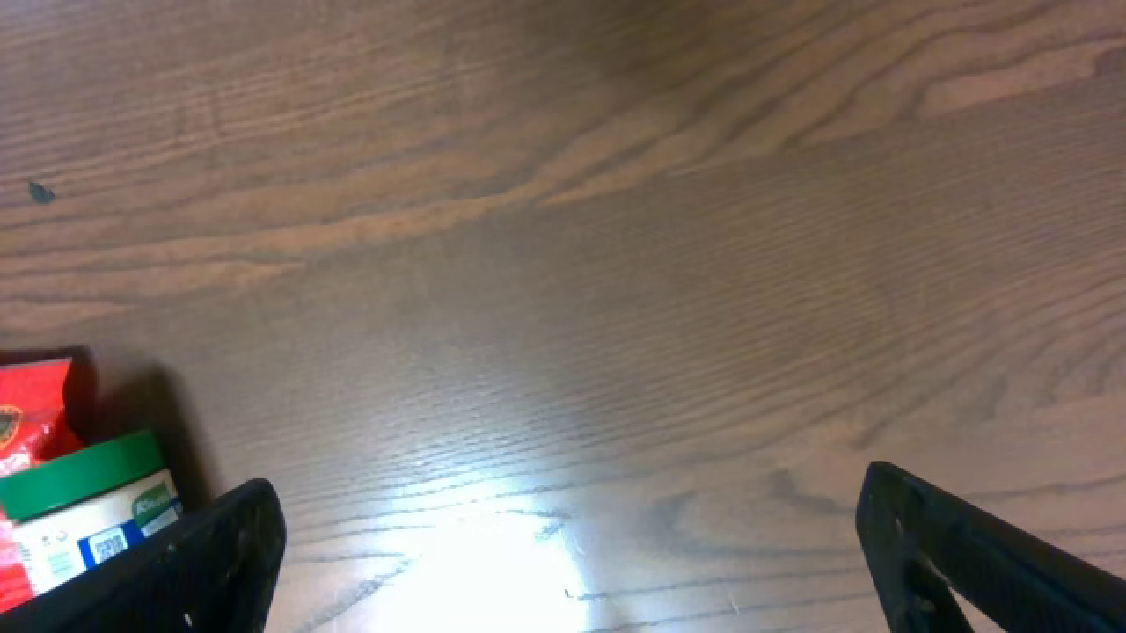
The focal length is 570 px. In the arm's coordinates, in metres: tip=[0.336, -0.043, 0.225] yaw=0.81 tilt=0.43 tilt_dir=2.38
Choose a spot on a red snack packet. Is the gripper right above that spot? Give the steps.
Red snack packet: pixel (37, 436)
Going straight down, the gripper lands at: (560, 376)
Gap right in the picture ≈ -0.282 m
Gap up in the picture ≈ -0.031 m
Picture right, in the arm's axes = (cos(yaw), sin(yaw)) = (cos(0.81), sin(0.81)) = (0.689, 0.724)
Picture up, in the arm's axes = (-sin(yaw), cos(yaw)) = (-0.724, 0.689)
Move = gap right × picture right + gap up × picture up = -0.282 × (0.689, 0.724) + (-0.031) × (-0.724, 0.689) = (-0.172, -0.226) m
Target = tip + move = (0.336, -0.043) + (-0.172, -0.226) = (0.164, -0.269) m
Distance to move = √((-0.172)² + (-0.226)²) = 0.284 m
Lined up (within 0.02 m)? 0.284 ≥ 0.02, so no
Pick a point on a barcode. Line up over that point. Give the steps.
Barcode: pixel (108, 538)
Going straight down, the gripper lands at: (560, 376)
Gap right in the picture ≈ -0.220 m
Gap up in the picture ≈ -0.075 m
Picture right, in the arm's axes = (cos(yaw), sin(yaw)) = (cos(0.81), sin(0.81)) = (0.689, 0.724)
Picture up, in the arm's axes = (-sin(yaw), cos(yaw)) = (-0.724, 0.689)
Move = gap right × picture right + gap up × picture up = -0.220 × (0.689, 0.724) + (-0.075) × (-0.724, 0.689) = (-0.097, -0.211) m
Target = tip + move = (0.336, -0.043) + (-0.097, -0.211) = (0.239, -0.254) m
Distance to move = √((-0.097)² + (-0.211)²) = 0.232 m
Lined up already (within 0.02 m)? 0.232 ≥ 0.02, so no
